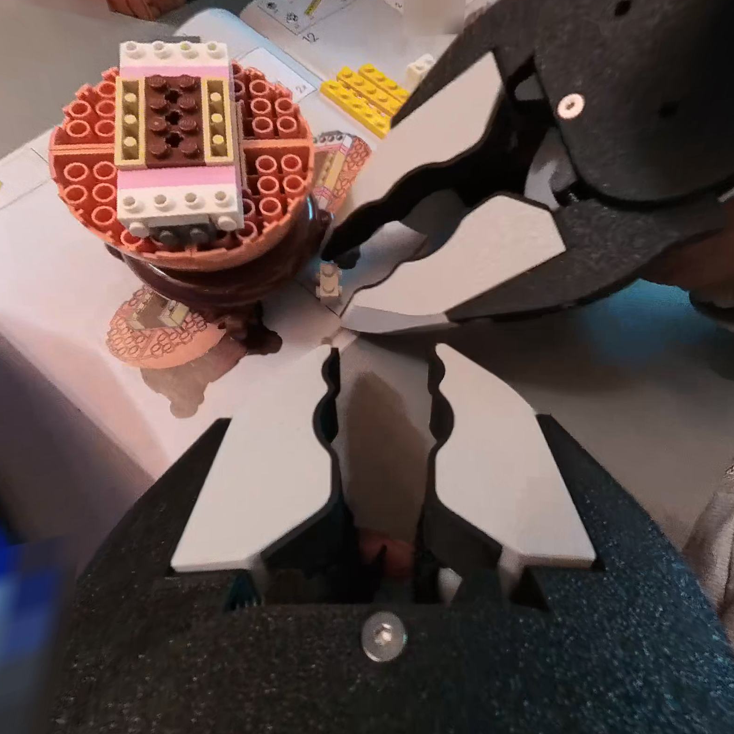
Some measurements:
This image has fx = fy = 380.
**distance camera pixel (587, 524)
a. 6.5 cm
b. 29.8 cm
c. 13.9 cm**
a

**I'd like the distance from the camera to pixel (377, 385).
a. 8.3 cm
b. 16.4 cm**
b

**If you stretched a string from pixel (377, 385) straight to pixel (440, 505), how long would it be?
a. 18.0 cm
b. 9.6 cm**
b

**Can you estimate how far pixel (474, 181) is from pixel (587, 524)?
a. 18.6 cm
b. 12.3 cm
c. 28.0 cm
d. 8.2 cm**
b

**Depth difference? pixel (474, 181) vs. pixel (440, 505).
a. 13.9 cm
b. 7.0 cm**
b

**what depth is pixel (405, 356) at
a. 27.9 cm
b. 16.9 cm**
b

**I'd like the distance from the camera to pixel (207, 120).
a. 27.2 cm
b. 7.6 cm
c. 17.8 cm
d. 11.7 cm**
d

